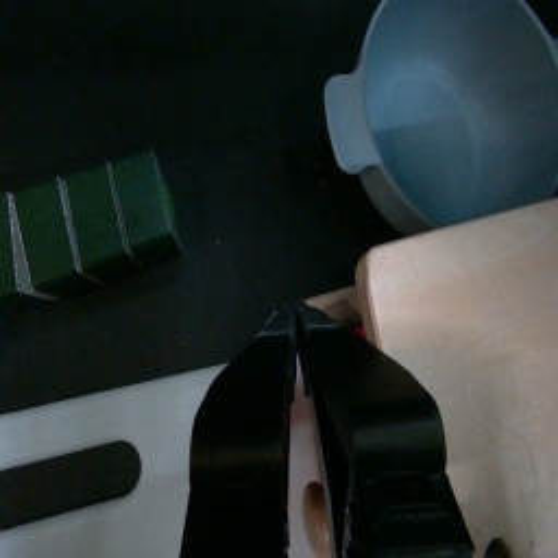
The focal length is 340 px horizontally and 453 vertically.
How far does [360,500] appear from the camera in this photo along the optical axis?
69 mm

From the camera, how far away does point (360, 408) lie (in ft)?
0.242

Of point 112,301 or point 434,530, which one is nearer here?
point 434,530

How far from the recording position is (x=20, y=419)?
177 mm

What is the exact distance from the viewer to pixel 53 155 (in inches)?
7.84

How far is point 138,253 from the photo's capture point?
17.2cm

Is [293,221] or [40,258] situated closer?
[40,258]

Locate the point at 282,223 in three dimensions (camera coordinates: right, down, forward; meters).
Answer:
(0.002, -0.026, 0.212)

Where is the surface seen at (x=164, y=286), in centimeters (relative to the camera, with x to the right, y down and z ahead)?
(-6.6, 0.3, 19.8)

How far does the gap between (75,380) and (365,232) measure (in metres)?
0.181

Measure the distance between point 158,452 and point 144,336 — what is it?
0.157 feet

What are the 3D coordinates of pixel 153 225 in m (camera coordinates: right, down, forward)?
(-0.060, -0.019, 0.165)

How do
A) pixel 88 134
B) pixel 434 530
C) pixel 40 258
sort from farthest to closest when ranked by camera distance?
pixel 88 134
pixel 40 258
pixel 434 530

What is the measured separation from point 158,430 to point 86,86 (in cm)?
16.1

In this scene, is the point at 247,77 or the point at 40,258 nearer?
the point at 40,258

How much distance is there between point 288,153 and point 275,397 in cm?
16.0

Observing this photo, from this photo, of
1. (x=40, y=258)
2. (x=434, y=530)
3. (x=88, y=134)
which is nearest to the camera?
(x=434, y=530)

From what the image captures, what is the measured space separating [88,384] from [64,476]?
36 millimetres

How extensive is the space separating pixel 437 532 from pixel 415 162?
19.1cm

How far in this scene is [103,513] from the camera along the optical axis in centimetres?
17.7

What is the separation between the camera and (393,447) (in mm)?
70

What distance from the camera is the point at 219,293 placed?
202mm

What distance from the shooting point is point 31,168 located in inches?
7.74
